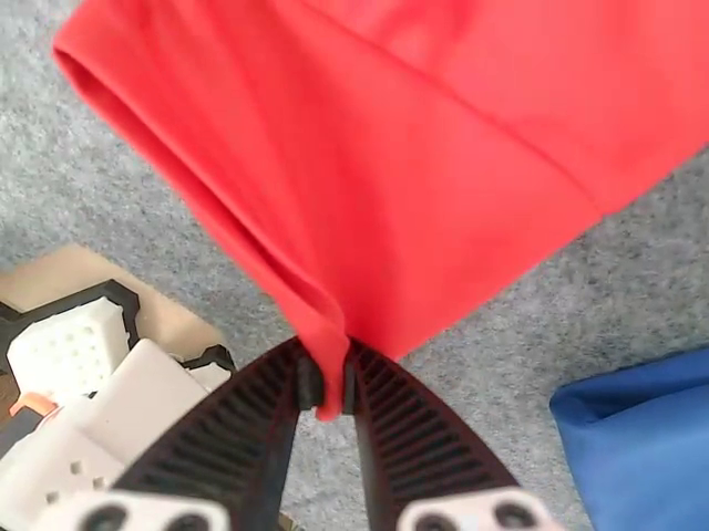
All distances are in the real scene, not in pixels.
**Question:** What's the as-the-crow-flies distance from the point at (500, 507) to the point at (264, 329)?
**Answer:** 155mm

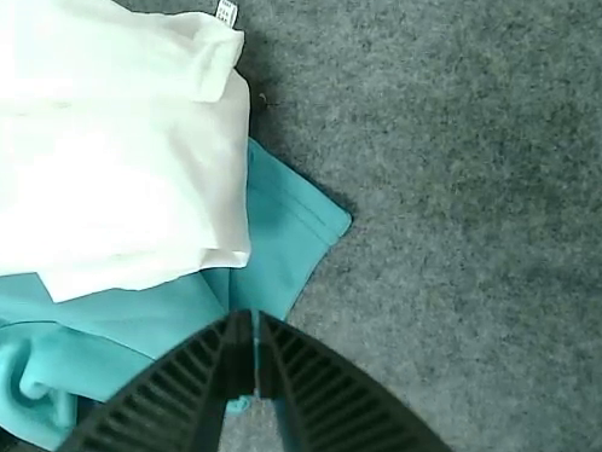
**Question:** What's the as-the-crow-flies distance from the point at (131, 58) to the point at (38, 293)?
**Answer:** 100mm

